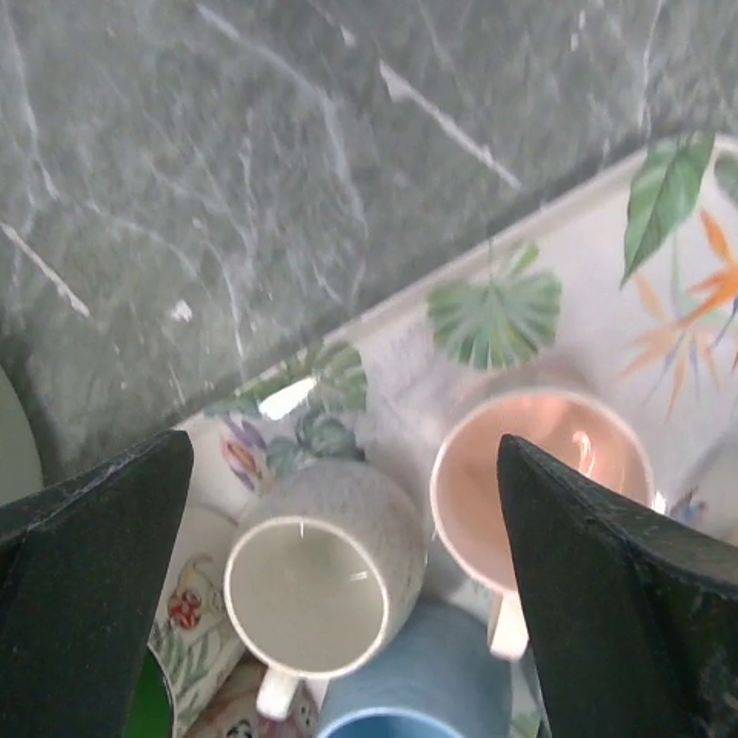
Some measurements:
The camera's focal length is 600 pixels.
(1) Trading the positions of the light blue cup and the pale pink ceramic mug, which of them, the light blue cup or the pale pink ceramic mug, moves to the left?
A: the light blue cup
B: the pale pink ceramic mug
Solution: B
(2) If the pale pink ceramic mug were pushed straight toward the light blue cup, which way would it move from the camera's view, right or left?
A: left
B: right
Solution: A
